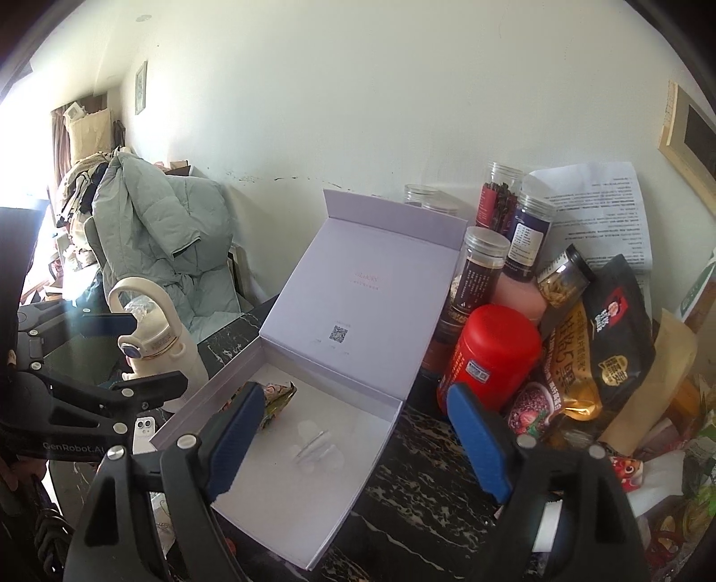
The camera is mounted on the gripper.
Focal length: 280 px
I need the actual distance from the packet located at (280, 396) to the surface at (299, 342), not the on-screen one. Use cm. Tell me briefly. Looks like 7.9 cm.
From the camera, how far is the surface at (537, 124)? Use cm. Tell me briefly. Depth: 28.0 cm.
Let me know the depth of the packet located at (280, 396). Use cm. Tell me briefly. Around 32.7 cm.
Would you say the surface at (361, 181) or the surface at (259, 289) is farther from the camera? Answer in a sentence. The farther one is the surface at (259, 289).
